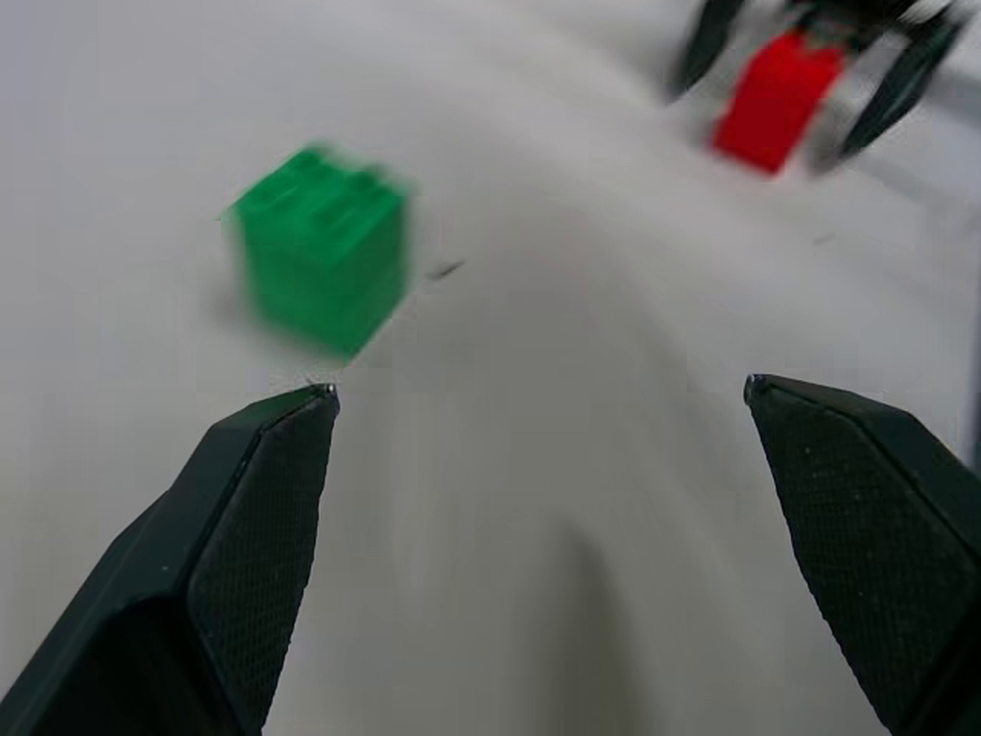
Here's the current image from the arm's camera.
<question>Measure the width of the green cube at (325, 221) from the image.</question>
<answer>0.051 m</answer>
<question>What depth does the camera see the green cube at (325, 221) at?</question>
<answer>0.145 m</answer>
